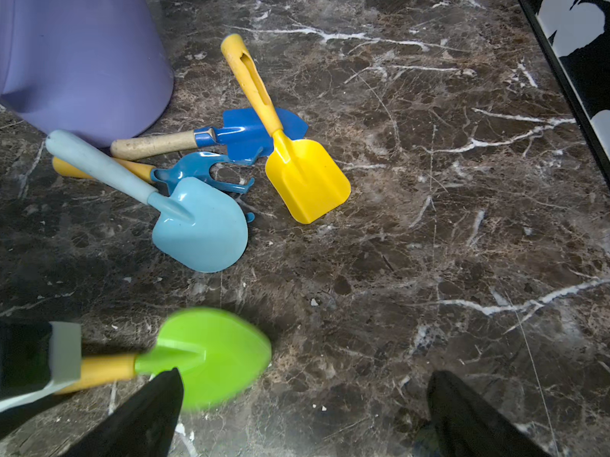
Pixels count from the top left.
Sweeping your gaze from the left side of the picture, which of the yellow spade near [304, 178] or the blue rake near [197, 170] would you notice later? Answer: The yellow spade
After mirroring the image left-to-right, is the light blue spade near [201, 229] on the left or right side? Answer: Right
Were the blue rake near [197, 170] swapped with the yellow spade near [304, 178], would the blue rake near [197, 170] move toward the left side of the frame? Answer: No
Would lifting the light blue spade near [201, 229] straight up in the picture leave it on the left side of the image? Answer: Yes
